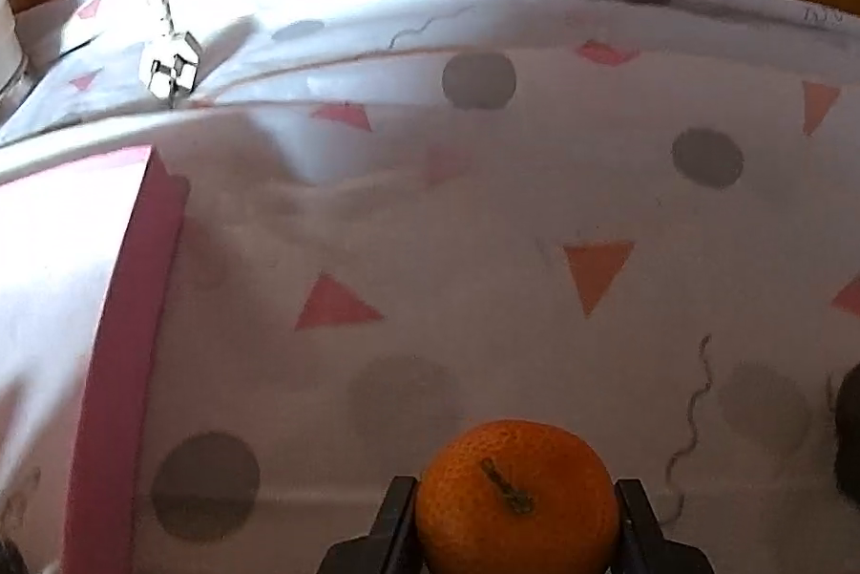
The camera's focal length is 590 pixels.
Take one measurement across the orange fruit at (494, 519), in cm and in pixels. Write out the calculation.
Physical size ≈ 3.7 cm
Edges: (415, 519), (618, 519)
Size in pixels = 618 − 415 = 203 px
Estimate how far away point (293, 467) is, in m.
0.135
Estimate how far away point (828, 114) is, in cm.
24.4
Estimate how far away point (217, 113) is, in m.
0.208
